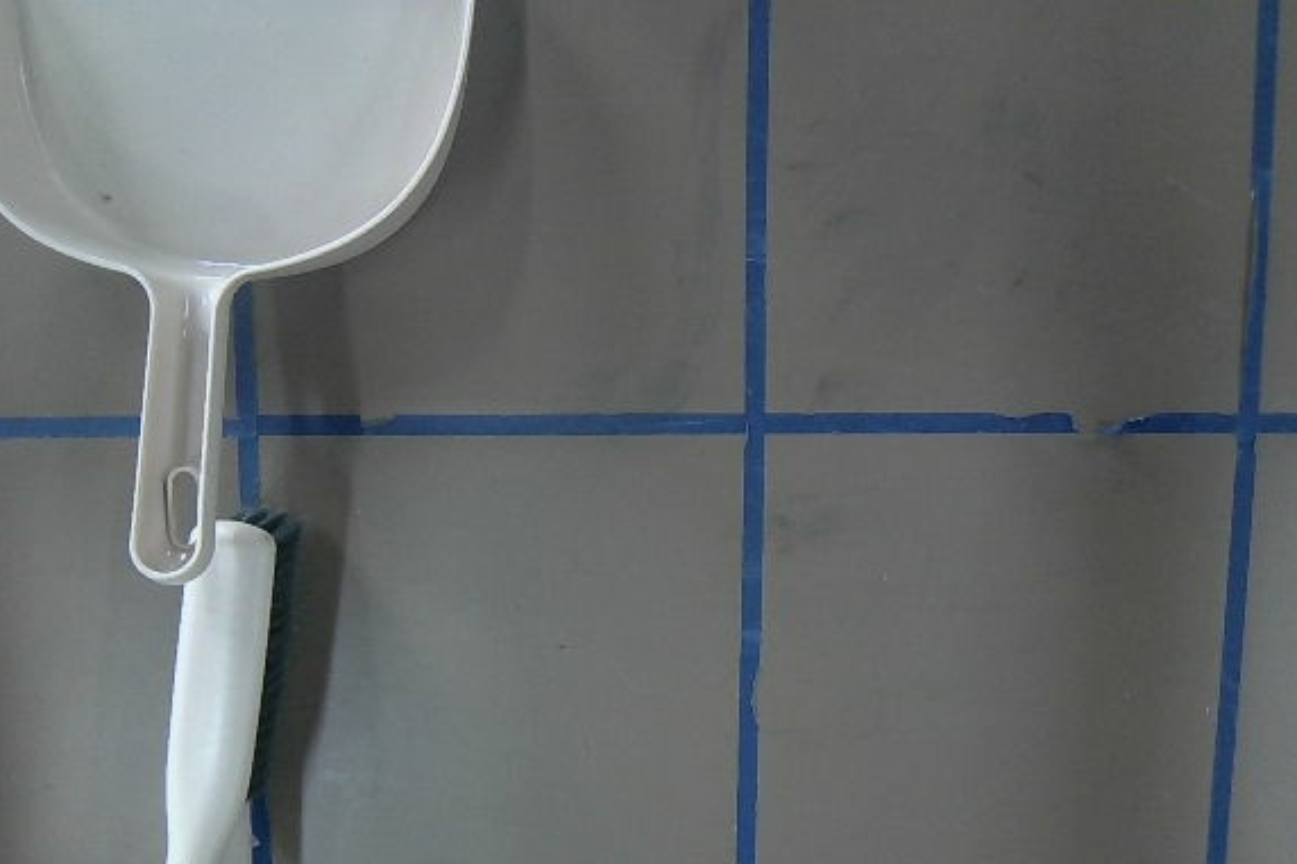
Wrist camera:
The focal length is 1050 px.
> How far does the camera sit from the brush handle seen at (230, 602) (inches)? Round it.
Close to 18in.
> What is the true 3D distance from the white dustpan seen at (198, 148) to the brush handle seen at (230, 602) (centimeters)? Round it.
That's roughly 21cm.
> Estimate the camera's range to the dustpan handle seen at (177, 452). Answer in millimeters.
I'd estimate 433mm.
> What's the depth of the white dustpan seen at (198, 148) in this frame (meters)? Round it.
0.49m or so.
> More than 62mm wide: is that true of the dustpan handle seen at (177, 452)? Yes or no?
no
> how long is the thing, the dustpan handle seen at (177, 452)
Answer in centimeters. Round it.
Estimated 12cm.
